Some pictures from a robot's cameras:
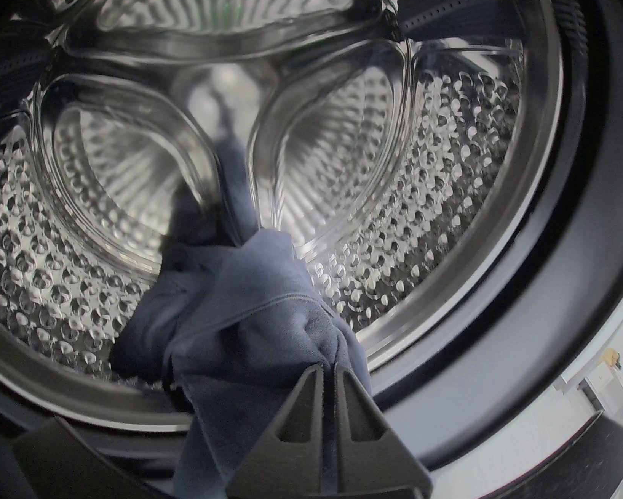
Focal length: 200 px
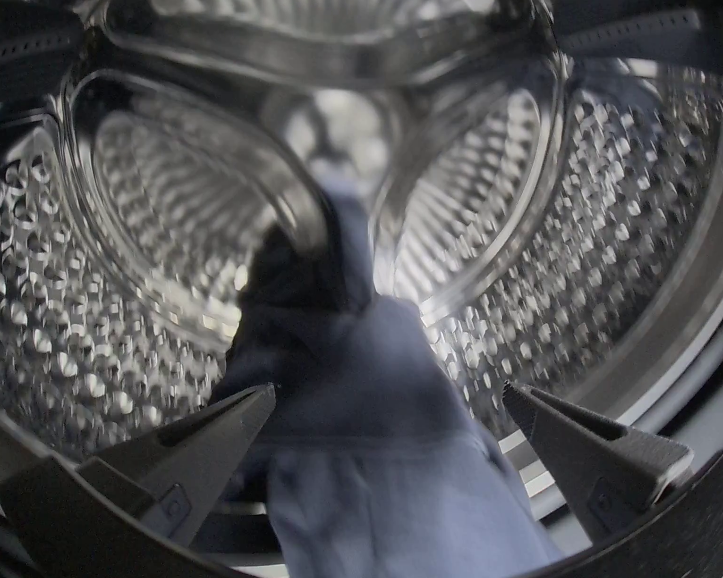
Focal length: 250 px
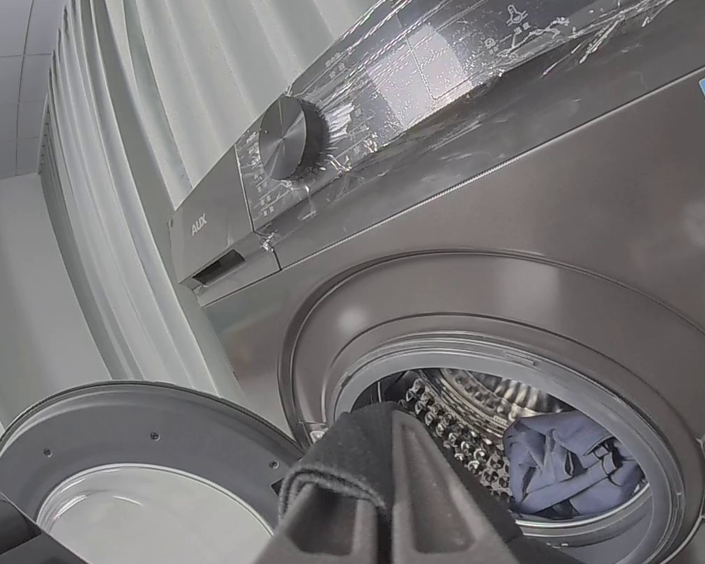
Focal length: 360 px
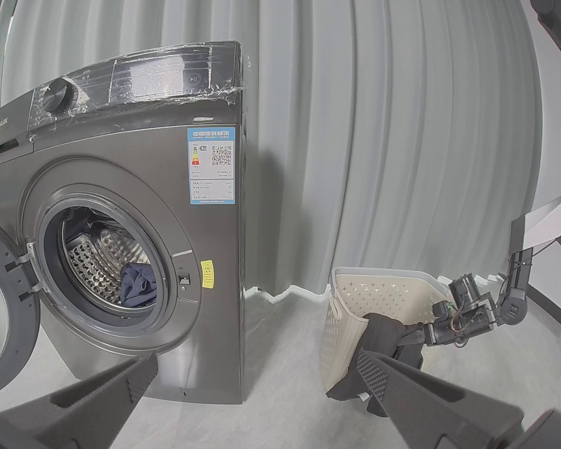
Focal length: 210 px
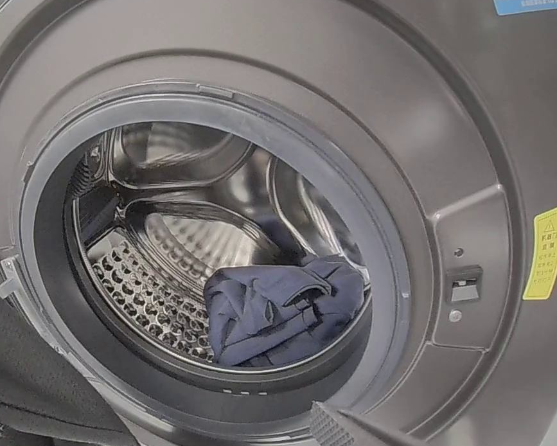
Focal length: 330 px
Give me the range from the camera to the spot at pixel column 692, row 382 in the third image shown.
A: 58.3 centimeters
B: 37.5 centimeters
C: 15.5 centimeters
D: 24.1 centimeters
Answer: C
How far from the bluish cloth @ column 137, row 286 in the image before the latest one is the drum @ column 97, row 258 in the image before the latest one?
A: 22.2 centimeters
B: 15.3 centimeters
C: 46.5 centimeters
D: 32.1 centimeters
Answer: A
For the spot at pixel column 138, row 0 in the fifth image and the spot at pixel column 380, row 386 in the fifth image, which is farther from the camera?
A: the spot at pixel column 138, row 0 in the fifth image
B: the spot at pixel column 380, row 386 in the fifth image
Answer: B
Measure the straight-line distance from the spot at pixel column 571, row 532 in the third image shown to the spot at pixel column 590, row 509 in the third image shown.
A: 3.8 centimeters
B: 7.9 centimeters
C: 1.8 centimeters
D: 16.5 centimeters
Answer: B
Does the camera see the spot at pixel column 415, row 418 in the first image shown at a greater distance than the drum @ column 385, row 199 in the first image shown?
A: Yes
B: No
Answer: B
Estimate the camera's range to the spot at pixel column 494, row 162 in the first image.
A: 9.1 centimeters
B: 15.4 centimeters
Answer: B
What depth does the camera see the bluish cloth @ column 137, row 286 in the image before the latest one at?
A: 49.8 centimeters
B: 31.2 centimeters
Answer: A
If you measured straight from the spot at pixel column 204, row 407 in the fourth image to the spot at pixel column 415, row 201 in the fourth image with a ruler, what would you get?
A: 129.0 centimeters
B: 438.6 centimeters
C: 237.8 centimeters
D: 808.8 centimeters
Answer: A
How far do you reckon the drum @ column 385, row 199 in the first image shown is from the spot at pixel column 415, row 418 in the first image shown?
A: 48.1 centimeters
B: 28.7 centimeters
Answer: B
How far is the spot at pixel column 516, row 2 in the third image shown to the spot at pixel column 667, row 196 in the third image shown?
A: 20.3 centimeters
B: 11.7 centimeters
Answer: B
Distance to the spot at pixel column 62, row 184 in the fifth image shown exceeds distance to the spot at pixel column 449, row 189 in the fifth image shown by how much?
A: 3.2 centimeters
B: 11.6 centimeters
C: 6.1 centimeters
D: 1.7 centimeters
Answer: C
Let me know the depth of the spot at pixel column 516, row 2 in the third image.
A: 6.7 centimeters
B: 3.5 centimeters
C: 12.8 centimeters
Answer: C
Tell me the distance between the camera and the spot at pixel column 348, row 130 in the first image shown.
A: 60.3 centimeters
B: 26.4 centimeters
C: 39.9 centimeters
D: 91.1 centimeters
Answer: B
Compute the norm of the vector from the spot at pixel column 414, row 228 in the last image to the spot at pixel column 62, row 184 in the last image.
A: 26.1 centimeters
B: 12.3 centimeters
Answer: A
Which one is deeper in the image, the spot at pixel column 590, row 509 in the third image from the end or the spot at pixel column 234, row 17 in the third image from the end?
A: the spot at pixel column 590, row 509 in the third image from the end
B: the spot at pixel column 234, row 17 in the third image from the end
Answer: B
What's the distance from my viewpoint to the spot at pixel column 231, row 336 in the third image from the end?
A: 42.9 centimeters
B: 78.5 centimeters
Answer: A
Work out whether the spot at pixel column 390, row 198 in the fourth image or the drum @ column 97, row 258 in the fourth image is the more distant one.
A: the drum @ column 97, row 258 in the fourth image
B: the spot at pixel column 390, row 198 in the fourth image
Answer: B
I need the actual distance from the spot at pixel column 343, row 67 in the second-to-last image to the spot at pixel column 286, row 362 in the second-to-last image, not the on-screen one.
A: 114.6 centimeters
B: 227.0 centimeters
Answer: A
